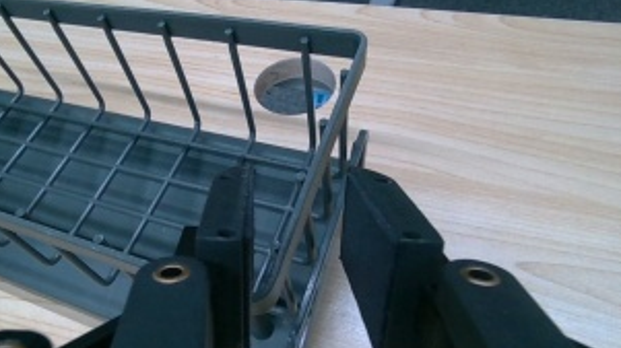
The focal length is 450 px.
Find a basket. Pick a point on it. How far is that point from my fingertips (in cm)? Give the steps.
Where the fingertips would meet: at (298, 223), depth ≈ 11.2 cm
Basket: at (31, 132), depth ≈ 23.7 cm
Ahead = object depth - fingertip depth = 23.7 - 11.2 = 12.5 cm
Right of the fingertips ≈ -13.1 cm
Down from the fingertips ≈ -3.9 cm
Distance = √(ahead² + right² + down²) = √(12.5² + (-13.1)² + (-3.9)²) = 18.5 cm
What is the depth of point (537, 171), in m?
0.216
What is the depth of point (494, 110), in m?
0.240
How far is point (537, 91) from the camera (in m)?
0.243
